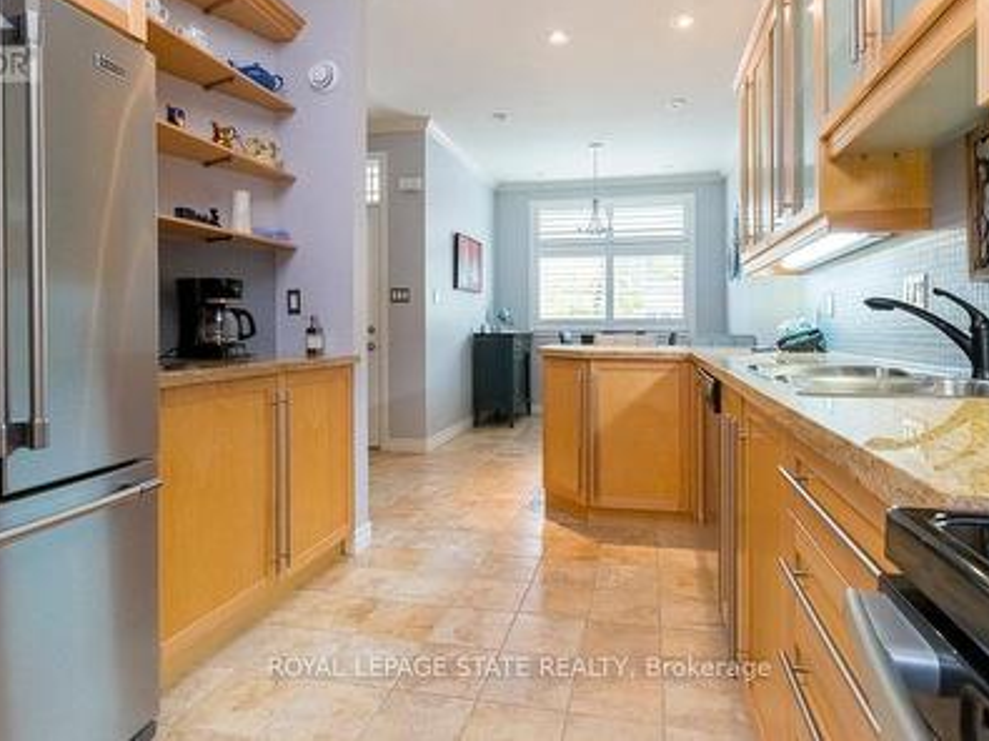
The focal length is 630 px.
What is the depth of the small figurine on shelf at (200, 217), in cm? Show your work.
Edges: (173, 208), (221, 218)
Actual size ≈ 19.6 cm
Size in the image = √((221 − 173)² + (218 − 208)²) = 49 px
Depth = focal length × actual size ÷ size in the image = 630 × 19.6 ÷ 49 = 252.0 cm
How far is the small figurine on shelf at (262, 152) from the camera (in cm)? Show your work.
Edges: (242, 143), (282, 157)
Actual size ≈ 18.9 cm
Size in the image = √((282 − 242)² + (157 − 143)²) = 42 px
Depth = focal length × actual size ÷ size in the image = 630 × 18.9 ÷ 42 = 283.5 cm
